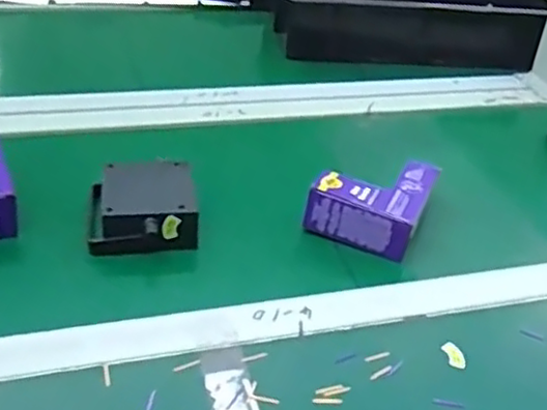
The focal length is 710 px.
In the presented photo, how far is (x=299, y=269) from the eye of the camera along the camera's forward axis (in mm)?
649

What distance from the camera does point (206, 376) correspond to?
489 millimetres

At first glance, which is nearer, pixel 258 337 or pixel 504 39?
pixel 258 337

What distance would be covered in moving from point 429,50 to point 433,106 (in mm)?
158

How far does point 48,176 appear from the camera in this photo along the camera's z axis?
2.026 feet

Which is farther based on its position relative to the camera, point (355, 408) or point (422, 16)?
point (422, 16)

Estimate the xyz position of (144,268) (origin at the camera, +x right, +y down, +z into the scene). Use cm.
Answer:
(-11.0, 5.4, 60.9)

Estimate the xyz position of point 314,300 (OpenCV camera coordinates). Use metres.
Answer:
(0.033, 0.077, 0.569)

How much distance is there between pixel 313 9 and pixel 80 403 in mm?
623

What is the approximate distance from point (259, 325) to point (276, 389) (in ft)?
0.200

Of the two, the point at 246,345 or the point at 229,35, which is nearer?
the point at 246,345

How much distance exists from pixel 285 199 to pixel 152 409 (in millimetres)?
251

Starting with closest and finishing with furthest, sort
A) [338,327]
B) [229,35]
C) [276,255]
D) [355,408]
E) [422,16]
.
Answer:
[355,408], [338,327], [276,255], [422,16], [229,35]

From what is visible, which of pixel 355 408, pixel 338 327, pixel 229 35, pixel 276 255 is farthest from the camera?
pixel 229 35

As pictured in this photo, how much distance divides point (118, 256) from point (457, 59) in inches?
24.01

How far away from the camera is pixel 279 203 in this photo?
650 millimetres

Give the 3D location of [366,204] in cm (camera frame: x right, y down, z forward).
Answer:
(8.1, 0.0, 61.5)

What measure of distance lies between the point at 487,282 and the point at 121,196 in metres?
0.322

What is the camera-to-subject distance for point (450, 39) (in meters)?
0.980

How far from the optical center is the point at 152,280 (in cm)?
61.4

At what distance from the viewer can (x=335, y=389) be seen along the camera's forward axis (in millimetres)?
491

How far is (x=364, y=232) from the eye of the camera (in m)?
0.620

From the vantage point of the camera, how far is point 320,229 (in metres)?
0.633
